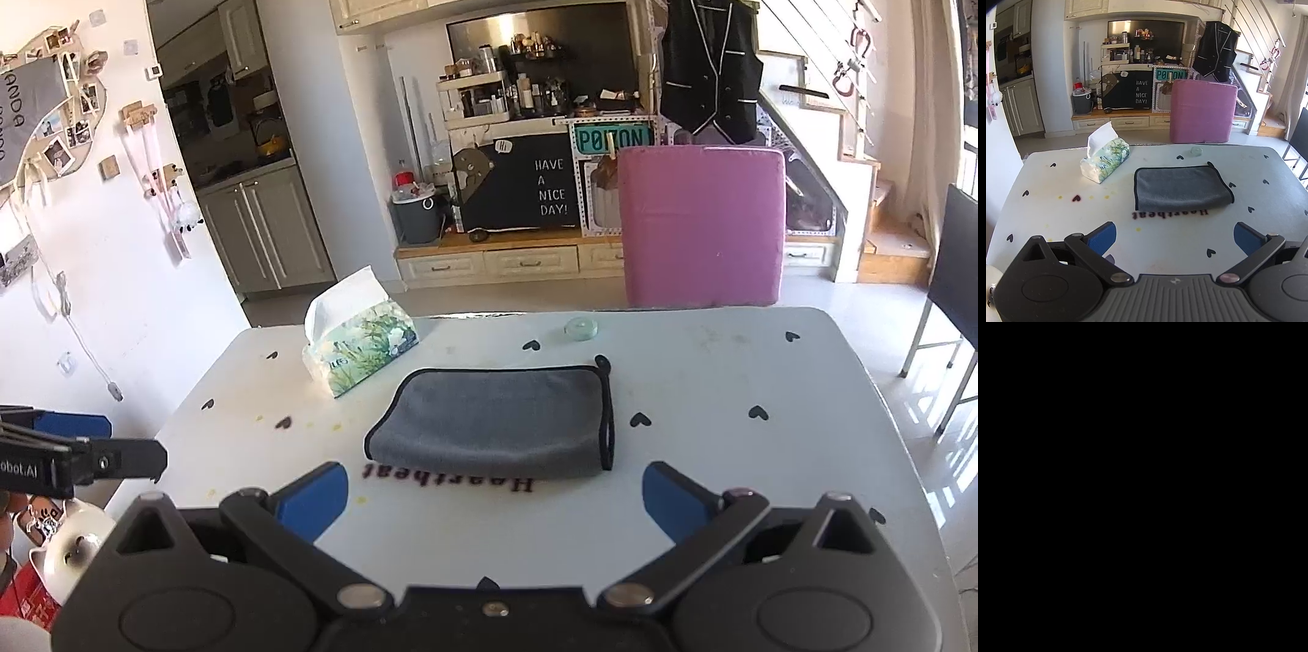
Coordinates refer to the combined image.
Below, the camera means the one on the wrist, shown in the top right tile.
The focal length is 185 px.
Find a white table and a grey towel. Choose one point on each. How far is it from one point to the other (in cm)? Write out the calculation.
White table: at (1051, 210), depth ≈ 46.5 cm
Grey towel: at (1181, 187), depth ≈ 58.7 cm
Difference in the image plane ≈ 40.1 cm
Depth difference = 58.7 − 46.5 = 12.2 cm
Straight-line distance = √(difference in the image plane² + depth difference²) = √(40.1² + 12.2²) = 41.9 cm
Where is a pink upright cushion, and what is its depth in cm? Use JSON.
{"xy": [1203, 111], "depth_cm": 193.4}
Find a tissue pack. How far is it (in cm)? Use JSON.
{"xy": [1105, 160], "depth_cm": 55.8}
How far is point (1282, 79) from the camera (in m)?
2.343
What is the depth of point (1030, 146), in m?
1.841
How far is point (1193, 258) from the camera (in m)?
0.426
